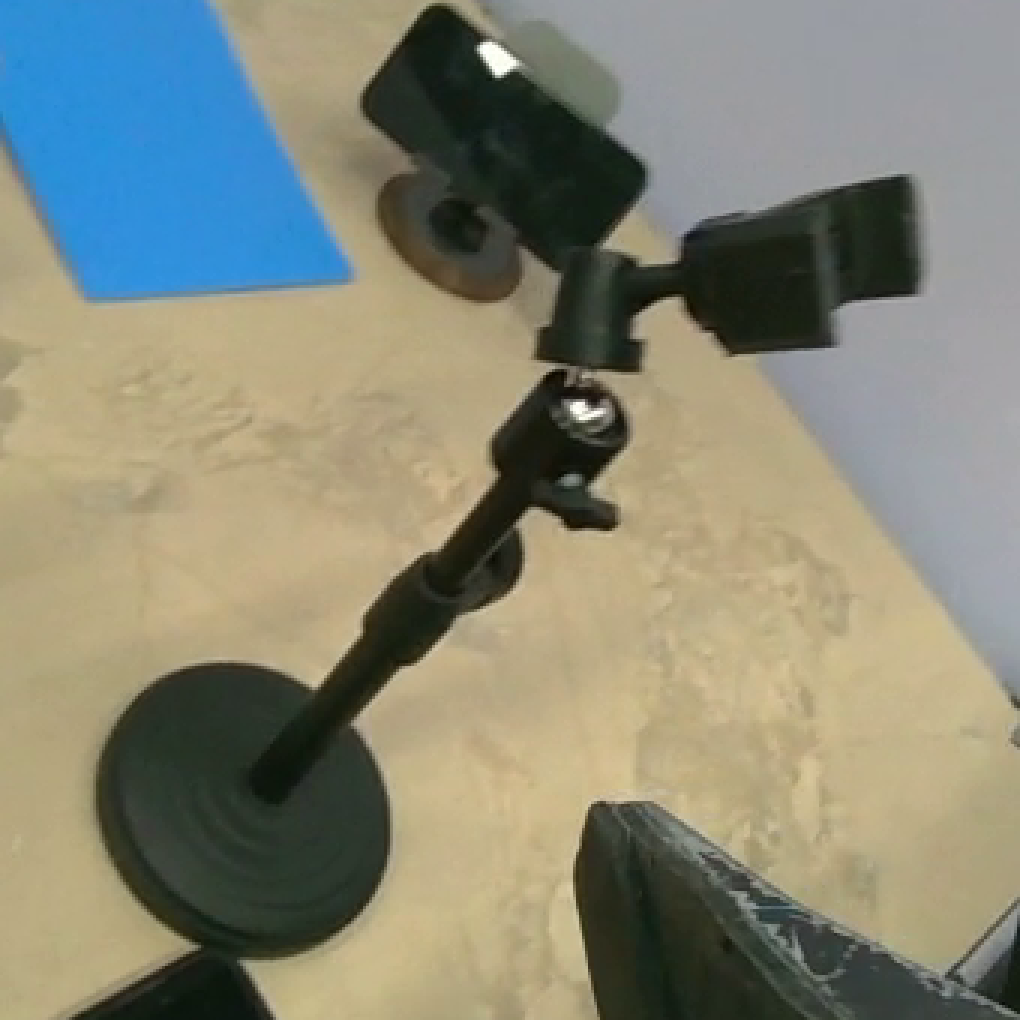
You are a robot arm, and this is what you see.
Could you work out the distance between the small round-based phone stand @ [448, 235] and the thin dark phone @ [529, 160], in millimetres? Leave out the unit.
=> 73
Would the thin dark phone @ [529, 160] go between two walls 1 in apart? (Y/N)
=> N
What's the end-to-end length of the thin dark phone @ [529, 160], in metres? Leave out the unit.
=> 0.144
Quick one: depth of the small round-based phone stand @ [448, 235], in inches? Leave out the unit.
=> 28.2
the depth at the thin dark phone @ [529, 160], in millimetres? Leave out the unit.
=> 658
